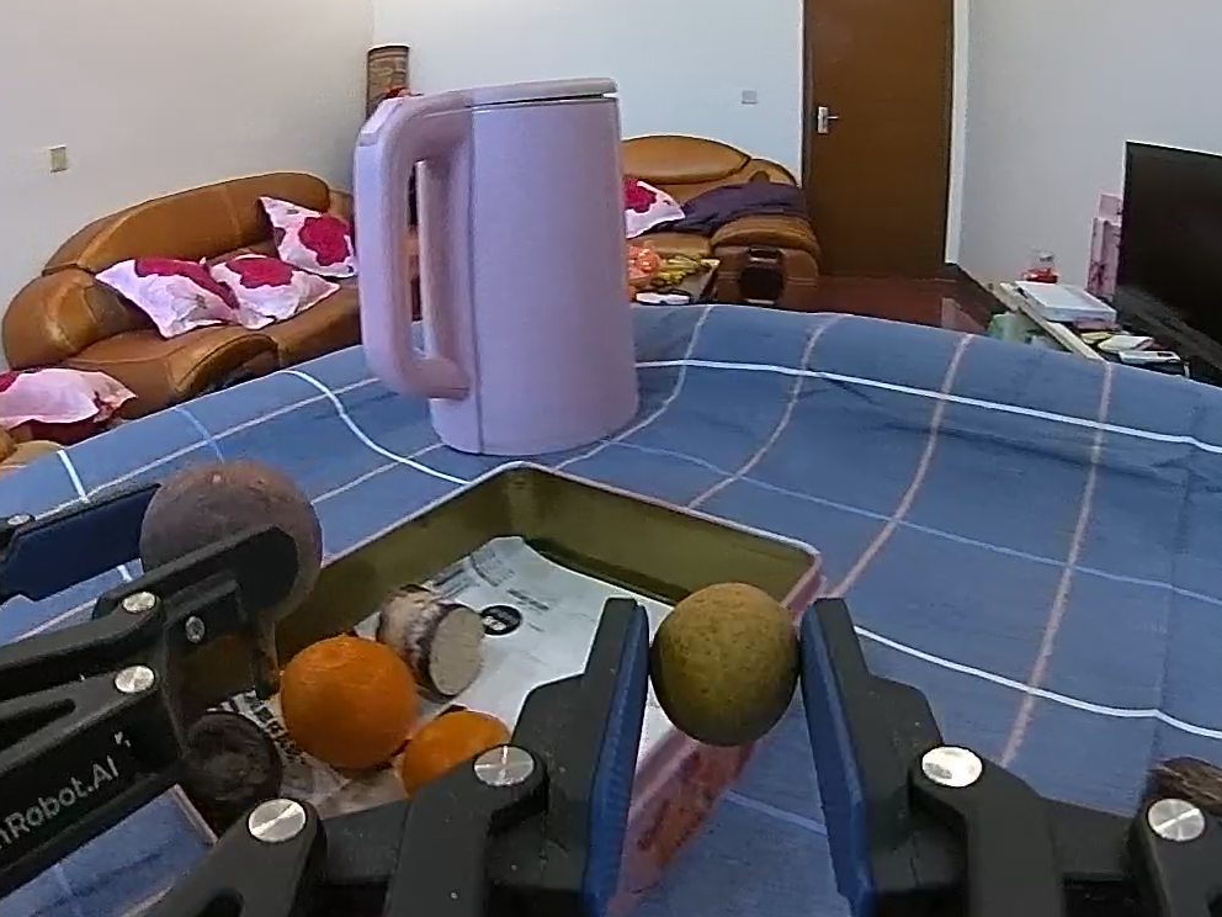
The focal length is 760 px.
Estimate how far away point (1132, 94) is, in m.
2.015
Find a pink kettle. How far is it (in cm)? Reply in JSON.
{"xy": [520, 362], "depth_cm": 41.7}
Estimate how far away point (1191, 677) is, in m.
0.239
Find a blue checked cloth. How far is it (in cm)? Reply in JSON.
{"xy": [1115, 568], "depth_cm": 30.9}
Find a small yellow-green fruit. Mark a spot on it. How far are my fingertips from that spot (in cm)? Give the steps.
Where the fingertips would meet: pixel (722, 632), depth ~ 12.9 cm
Small yellow-green fruit: pixel (724, 646), depth ~ 11.5 cm
Forward = object depth - fingertip depth = 11.5 - 12.9 = -1.4 cm
Right of the fingertips ~ 0.0 cm
Down from the fingertips ~ -0.2 cm
Straight-line distance = sqrt(forward**2 + right**2 + down**2) = sqrt((-1.4)**2 + 0.0**2 + (-0.2)**2) = 1.4 cm
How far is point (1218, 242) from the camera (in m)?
1.416
